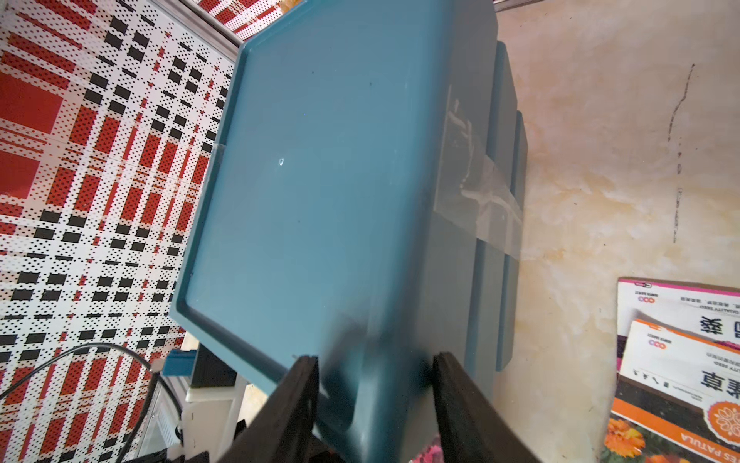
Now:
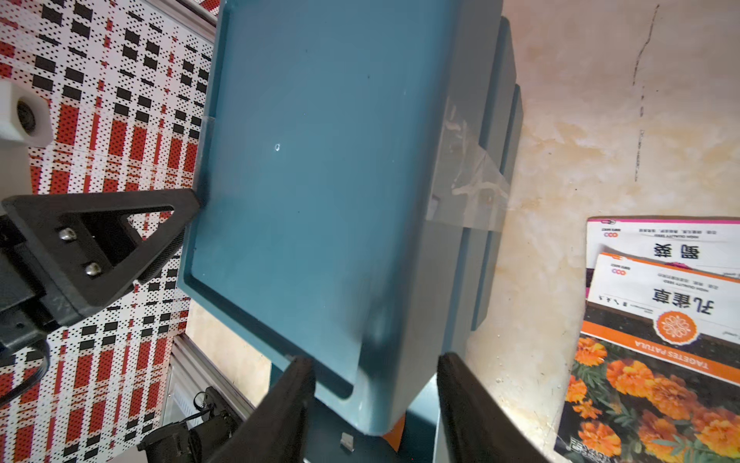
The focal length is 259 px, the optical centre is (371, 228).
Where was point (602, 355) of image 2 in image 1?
[638, 445]
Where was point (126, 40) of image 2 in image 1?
[172, 66]
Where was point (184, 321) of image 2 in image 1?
[181, 336]
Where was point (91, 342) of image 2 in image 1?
[87, 347]
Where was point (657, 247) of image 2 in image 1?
[704, 320]
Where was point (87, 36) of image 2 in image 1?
[139, 60]
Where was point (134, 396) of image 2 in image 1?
[118, 412]
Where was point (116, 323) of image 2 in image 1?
[114, 331]
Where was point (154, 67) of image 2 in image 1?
[193, 91]
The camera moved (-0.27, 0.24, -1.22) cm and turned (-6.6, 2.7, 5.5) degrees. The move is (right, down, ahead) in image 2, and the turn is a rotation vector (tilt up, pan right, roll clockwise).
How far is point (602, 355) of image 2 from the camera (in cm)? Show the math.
Same point in image 1: (638, 445)
Lens distortion: small, but non-square pixels can throw off triangulation
Estimated depth ≈ 22.6 cm
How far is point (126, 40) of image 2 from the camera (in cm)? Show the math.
Same point in image 1: (172, 66)
Lens distortion: small, but non-square pixels can throw off triangulation
Estimated depth ≈ 53.6 cm
